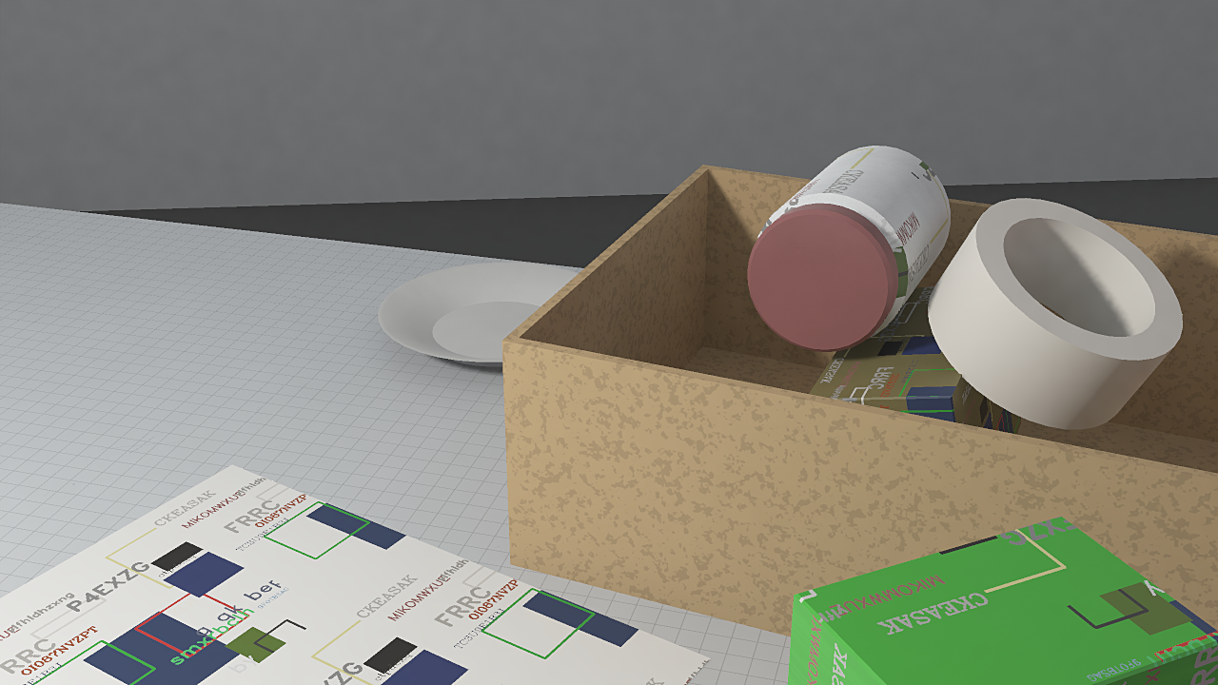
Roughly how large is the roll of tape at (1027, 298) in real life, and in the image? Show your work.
Physical size ≈ 10.0 cm
Edges: (957, 251), (1147, 378)
Size in the image = √((1147 − 957)² + (378 − 251)²) = 229 px
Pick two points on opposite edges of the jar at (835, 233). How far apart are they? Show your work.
Physical size ≈ 7.3 cm
Edges: (796, 194), (904, 302)
Size in the image = √((904 − 796)² + (302 − 194)²) = 153 px
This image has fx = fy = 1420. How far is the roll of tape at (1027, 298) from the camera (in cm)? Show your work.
Depth = focal length × physical size ÷ size in the image = 1420 × 10.0 ÷ 229 = 62.0 cm
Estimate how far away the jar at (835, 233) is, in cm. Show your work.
Depth = focal length × physical size ÷ size in the image = 1420 × 7.3 ÷ 153 = 67.8 cm
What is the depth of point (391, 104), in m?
3.07
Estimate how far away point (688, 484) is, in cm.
62.1
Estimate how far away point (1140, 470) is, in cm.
53.5
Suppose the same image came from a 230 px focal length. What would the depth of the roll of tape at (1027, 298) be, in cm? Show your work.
Depth = focal length × physical size ÷ size in the image = 230 × 10.0 ÷ 229 = 10.0 cm
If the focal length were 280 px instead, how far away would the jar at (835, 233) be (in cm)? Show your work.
Depth = focal length × physical size ÷ size in the image = 280 × 7.3 ÷ 153 = 13.4 cm
